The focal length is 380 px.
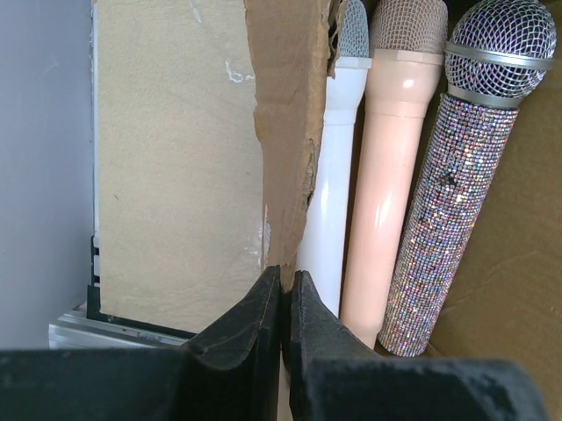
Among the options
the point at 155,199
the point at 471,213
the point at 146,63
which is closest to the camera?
the point at 471,213

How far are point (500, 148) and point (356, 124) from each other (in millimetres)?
79

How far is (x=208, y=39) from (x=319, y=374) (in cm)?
29.2

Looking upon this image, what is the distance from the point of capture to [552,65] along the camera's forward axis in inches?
7.05

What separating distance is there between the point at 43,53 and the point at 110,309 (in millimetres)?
224

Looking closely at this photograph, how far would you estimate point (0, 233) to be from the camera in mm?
297

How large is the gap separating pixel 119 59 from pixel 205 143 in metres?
0.090

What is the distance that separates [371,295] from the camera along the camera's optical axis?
0.239m

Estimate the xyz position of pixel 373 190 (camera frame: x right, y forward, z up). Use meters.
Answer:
(0.054, 0.217, 0.011)

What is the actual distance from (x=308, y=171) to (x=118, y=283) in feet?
0.975

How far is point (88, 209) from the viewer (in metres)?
0.348

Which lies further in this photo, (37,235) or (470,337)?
(37,235)

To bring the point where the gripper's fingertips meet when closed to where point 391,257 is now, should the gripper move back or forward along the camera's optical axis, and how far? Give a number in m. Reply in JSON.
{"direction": "forward", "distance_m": 0.084}

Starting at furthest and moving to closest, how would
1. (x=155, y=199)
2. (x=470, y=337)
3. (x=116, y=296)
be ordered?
1. (x=116, y=296)
2. (x=155, y=199)
3. (x=470, y=337)

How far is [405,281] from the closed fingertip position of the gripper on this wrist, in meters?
0.116

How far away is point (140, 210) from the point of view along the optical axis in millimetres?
332

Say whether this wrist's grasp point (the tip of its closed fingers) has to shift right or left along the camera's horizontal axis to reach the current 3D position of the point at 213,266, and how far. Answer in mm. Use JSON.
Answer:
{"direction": "left", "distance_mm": 61}

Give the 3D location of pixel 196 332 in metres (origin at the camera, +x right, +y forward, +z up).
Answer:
(-0.078, 0.356, -0.113)

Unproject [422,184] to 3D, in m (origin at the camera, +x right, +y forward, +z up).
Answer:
(0.083, 0.215, 0.015)

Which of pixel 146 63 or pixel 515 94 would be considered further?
pixel 146 63

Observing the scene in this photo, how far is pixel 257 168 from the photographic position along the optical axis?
0.301 metres

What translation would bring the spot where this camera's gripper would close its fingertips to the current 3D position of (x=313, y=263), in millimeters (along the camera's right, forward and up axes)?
(15, 72, -6)

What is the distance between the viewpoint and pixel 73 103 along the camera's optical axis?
12.60 inches

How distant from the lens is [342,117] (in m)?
0.199

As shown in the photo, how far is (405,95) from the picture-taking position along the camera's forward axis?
0.197m

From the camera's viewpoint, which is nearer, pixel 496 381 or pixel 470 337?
pixel 496 381

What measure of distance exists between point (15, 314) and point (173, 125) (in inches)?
8.01
